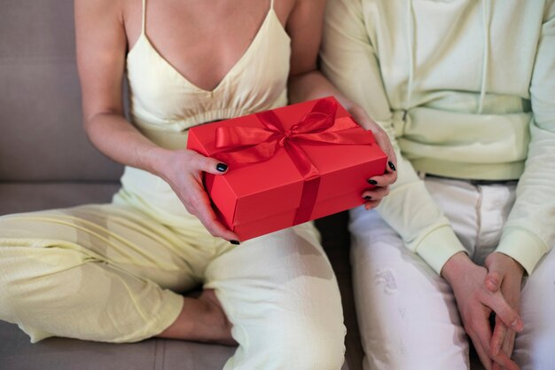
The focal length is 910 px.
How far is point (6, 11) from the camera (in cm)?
158.6
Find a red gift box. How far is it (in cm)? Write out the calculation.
Position in the image: (286, 165)
Opposite edges: (205, 179), (380, 151)
Apparent size = √((380 − 205)² + (179 − 151)²) = 177 px
Real size ≈ 24.5 cm
Depth = focal length × real size ÷ apparent size = 910 × 24.5 ÷ 177 = 126.0 cm
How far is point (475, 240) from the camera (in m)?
1.53
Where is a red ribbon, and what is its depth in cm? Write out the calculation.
Position in the image: (290, 139)
Opposite edges: (212, 155), (373, 139)
Apparent size = √((373 − 212)² + (155 − 139)²) = 162 px
Real size ≈ 22.5 cm
Depth = focal length × real size ÷ apparent size = 910 × 22.5 ÷ 162 = 126.4 cm
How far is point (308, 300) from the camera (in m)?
1.37
